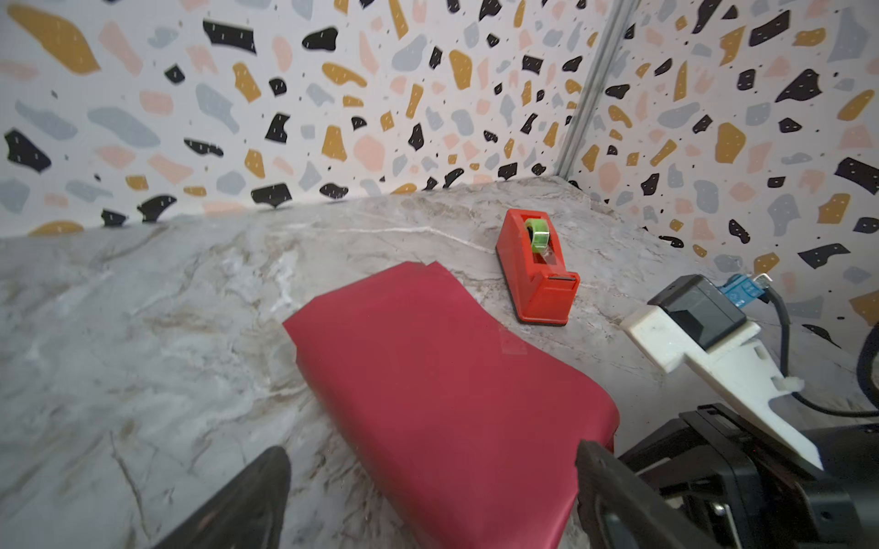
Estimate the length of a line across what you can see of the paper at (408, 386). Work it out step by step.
Actual size ≈ 21.3 cm
Edges: (303, 306), (571, 510)
Size in pixels = √((571 − 303)² + (510 − 306)²) = 337 px
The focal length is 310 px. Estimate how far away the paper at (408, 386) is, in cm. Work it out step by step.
Depth = focal length × actual size ÷ size in pixels = 310 × 21.3 ÷ 337 = 19.6 cm
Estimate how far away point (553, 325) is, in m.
0.37
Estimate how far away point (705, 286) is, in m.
0.16
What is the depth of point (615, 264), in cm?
49.1
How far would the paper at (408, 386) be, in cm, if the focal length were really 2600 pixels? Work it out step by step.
Depth = focal length × actual size ÷ size in pixels = 2600 × 21.3 ÷ 337 = 164.3 cm
